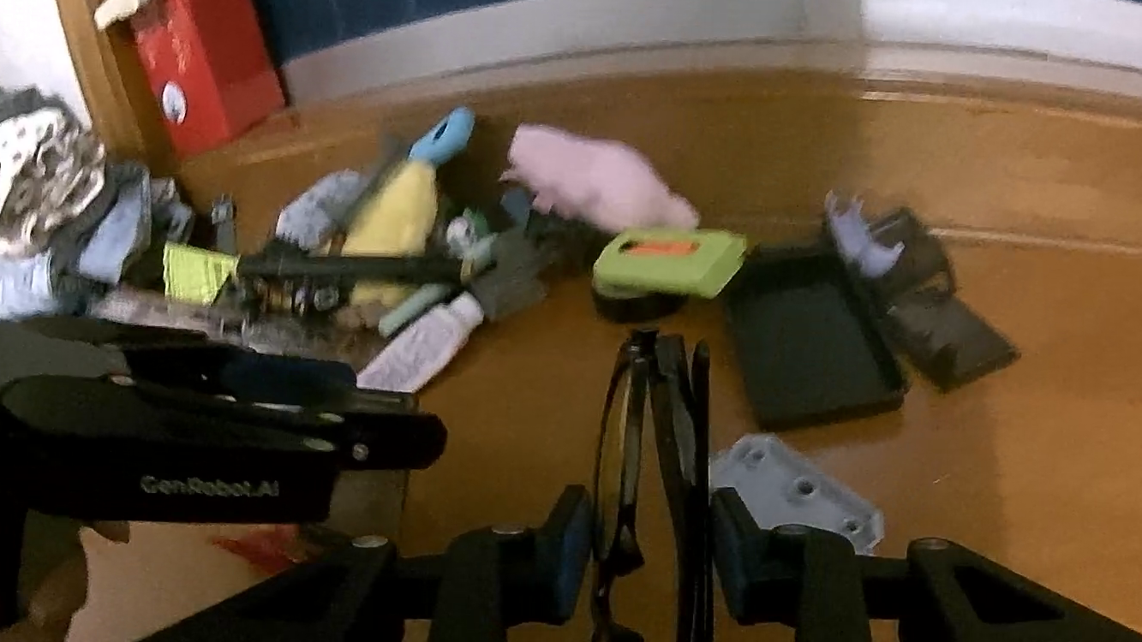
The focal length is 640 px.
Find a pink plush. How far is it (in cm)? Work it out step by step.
Position in the image: (604, 184)
Endpoints: (510, 161), (690, 206)
Size in pixels = sqrt((690 - 510)^2 + (206 - 161)^2) = 186 px
Actual size ≈ 10.2 cm
Distance from the camera = focal length * actual size / size in pixels = 640 * 10.2 / 186 = 35.1 cm
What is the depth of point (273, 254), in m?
0.33
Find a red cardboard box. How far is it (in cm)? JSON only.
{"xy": [190, 10], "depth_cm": 43.5}
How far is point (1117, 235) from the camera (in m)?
0.30
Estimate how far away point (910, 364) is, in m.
0.27
